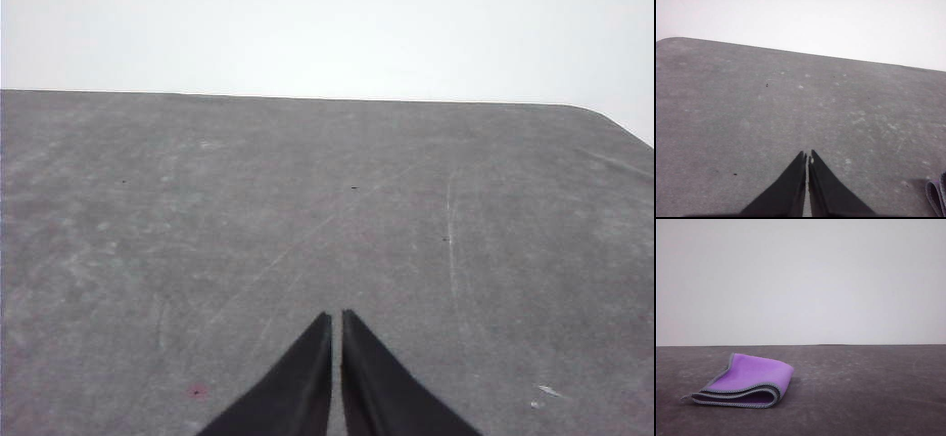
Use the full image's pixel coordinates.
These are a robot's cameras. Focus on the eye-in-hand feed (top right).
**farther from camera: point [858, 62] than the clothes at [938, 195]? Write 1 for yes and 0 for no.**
1

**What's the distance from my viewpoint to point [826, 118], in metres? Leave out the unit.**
0.385

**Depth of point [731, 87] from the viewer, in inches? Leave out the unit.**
16.8

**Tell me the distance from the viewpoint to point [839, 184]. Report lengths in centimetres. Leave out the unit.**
8.6

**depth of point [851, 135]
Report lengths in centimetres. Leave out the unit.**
35.1

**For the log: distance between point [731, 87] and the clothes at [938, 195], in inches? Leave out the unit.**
15.4

